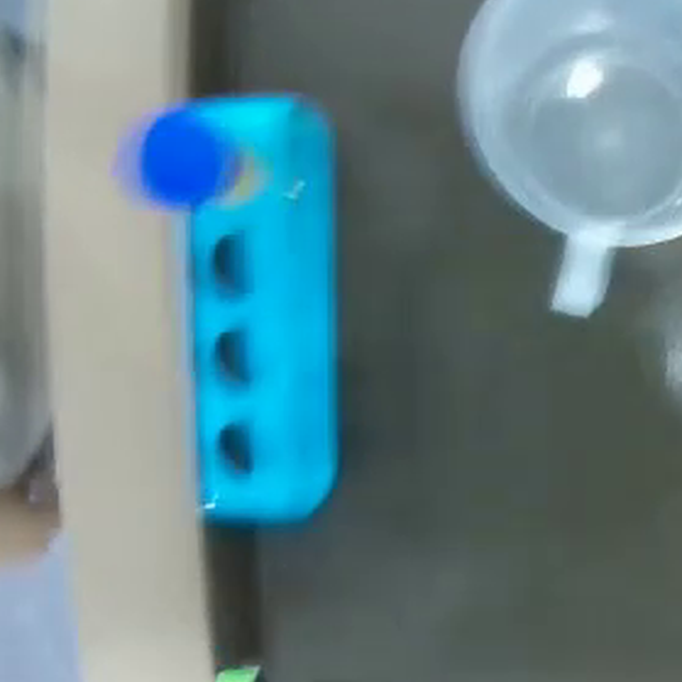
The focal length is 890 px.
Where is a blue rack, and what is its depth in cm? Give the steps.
Position in the image: (260, 316)
Endpoints: (226, 99), (251, 524)
Size in pixels = sqrt((251 - 226)^2 + (524 - 99)^2) = 426 px
True size: about 17.8 cm
Distance = focal length * true size / size in pixels = 890 * 17.8 / 426 = 37.2 cm
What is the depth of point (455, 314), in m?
0.39
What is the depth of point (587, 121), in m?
0.36
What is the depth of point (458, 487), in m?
0.41
